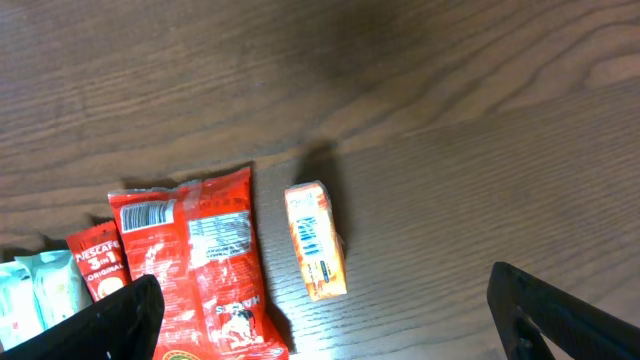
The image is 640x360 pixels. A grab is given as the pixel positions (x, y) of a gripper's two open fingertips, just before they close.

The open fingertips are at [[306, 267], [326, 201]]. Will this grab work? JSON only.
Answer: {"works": false, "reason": "too_narrow"}

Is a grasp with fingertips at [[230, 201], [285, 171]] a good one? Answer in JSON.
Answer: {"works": false, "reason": "slips"}

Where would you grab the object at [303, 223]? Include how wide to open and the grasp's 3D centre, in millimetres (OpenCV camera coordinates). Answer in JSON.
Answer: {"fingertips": [[282, 240], [350, 227]], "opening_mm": 51, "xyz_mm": [0, 41, 237]}

